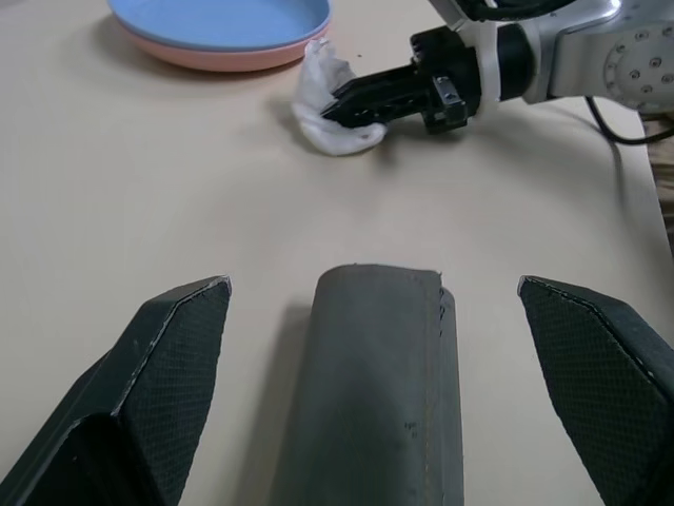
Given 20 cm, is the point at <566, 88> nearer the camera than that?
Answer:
nope
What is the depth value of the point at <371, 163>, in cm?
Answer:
28.8
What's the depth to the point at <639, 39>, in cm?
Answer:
24.2
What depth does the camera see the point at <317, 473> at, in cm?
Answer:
12.8
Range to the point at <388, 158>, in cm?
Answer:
29.4
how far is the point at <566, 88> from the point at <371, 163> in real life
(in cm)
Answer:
14.4
